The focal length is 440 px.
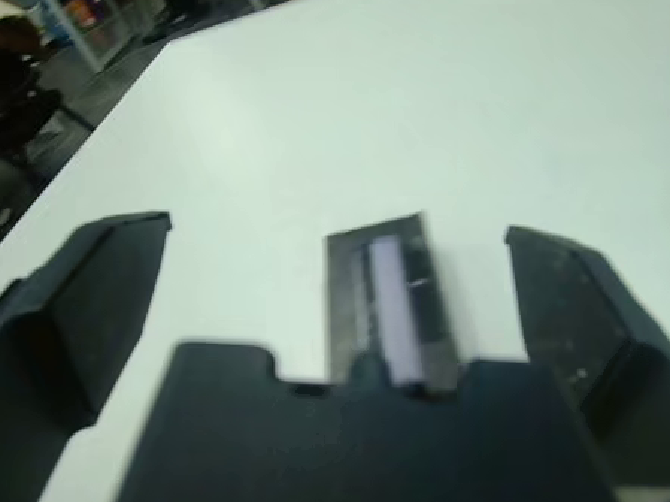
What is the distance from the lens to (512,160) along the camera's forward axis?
0.307 m

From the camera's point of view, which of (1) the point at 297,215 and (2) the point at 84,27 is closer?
(1) the point at 297,215

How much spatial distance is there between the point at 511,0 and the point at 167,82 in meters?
0.441

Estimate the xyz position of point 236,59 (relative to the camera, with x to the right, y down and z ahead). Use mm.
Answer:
(-131, -255, 599)

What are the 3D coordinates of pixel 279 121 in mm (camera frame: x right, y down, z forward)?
(-55, -129, 446)

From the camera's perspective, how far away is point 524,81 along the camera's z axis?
36.3 cm

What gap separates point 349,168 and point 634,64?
22.8cm

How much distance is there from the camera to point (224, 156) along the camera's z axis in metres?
0.437

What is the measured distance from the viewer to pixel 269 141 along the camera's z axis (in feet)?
1.407

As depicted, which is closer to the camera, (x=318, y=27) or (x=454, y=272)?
(x=454, y=272)

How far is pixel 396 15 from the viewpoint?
527mm

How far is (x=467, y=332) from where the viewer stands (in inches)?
9.06

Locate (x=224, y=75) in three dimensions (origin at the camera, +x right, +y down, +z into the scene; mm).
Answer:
(-141, -223, 573)

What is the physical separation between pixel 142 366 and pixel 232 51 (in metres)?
0.487

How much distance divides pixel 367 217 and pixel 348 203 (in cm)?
2.4

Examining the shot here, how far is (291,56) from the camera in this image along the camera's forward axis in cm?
54.4

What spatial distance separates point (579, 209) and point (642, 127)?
0.084m

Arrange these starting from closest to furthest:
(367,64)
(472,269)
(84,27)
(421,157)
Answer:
(472,269) < (421,157) < (367,64) < (84,27)

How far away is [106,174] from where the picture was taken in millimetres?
491

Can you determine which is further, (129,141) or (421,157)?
(129,141)

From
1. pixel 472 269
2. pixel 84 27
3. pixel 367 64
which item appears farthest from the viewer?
pixel 84 27

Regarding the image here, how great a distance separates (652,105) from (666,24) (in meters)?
0.110

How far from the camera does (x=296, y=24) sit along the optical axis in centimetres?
61.0
